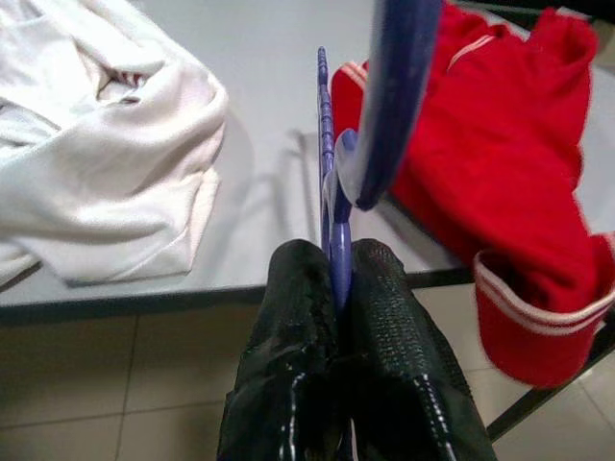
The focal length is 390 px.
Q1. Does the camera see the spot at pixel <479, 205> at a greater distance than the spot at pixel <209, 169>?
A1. No

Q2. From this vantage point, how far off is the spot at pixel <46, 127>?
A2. The depth of the spot at pixel <46, 127> is 24.1 centimetres.

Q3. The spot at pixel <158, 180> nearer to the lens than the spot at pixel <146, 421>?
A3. Yes

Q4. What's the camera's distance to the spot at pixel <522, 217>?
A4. The camera is separated from the spot at pixel <522, 217> by 19.0 centimetres.

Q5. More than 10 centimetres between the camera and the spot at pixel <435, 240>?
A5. Yes

